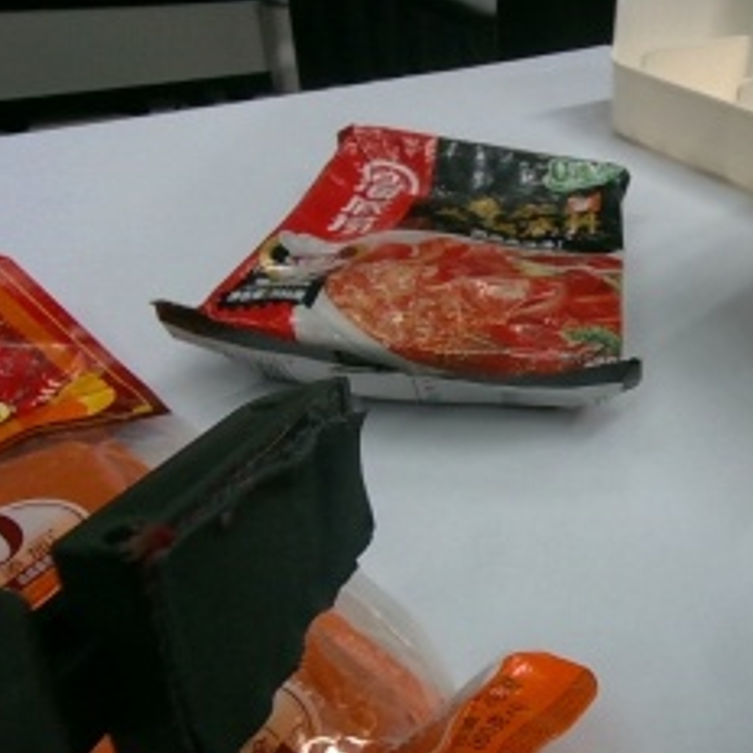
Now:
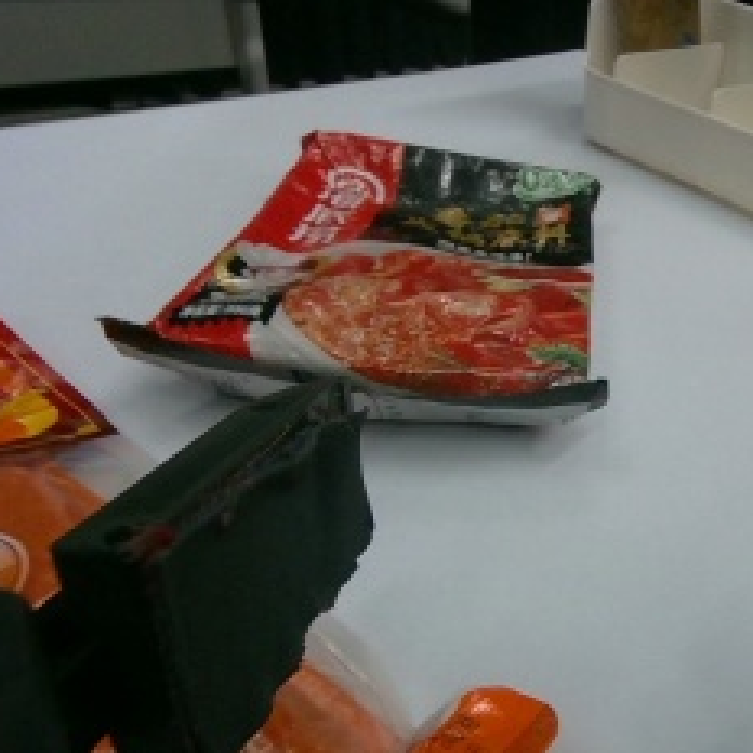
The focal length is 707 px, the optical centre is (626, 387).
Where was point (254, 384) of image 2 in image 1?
[298, 365]
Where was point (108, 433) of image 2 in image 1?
[161, 412]
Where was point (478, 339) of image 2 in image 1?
[513, 321]
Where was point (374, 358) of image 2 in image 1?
[414, 339]
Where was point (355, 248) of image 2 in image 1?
[391, 236]
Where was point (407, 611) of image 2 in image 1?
[448, 583]
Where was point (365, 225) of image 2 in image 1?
[400, 215]
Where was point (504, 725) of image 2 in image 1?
[545, 686]
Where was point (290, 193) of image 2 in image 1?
[328, 185]
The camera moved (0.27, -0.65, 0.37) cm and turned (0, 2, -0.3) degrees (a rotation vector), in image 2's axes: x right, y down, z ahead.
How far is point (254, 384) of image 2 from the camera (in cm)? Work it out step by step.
Same point in image 1: (298, 365)
Lens distortion: small
With the camera's turn undone = (298, 365) rotated by (0, -2, 0.3) degrees = (268, 363)
Disparity in y = 363 - 384 = -21 px
Pixels from centre = 363 - 387 = -24 px
Depth = (focal length * move down - pixels from centre * move ahead) / disparity = (707 * (-0.65) - (-24) * 0.37) / (-21) = (-459.55 - (-8.88)) / (-21) = -450.67 / (-21) = 21.5 cm
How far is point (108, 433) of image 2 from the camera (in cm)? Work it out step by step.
Same point in image 1: (161, 412)
Lens distortion: small
With the camera's turn undone = (161, 412) rotated by (0, -2, 0.3) degrees = (125, 410)
Disparity in y = 410 - 433 = -23 px
Pixels from centre = 410 - 387 = 23 px
Depth = (focal length * move down - pixels from centre * move ahead) / disparity = (707 * (-0.65) - 23 * 0.37) / (-23) = (-459.55 - 8.51) / (-23) = -468.06 / (-23) = 20.4 cm
